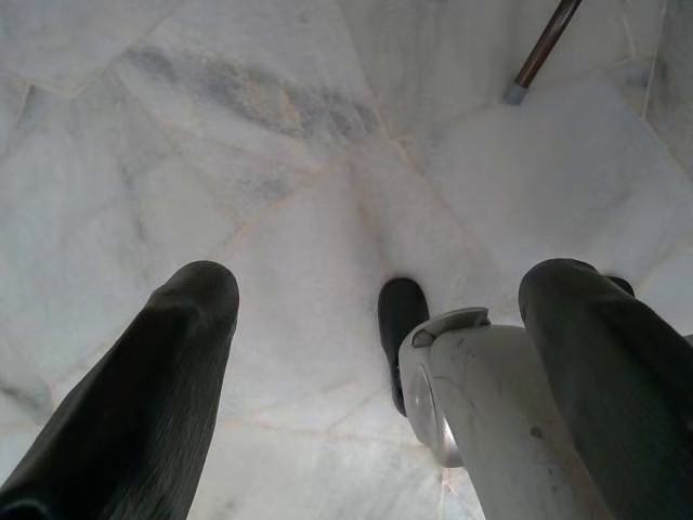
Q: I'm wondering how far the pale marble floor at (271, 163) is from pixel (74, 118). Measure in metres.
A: 0.292 metres or so.
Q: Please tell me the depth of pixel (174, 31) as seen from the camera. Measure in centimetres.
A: Roughly 61.9 centimetres.
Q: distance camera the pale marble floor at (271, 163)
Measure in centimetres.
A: It's about 61.6 centimetres away.
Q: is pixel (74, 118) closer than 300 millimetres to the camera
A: No.
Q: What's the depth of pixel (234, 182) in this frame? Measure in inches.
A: Roughly 24.4 inches.
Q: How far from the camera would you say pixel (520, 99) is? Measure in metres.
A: Approximately 0.591 metres.
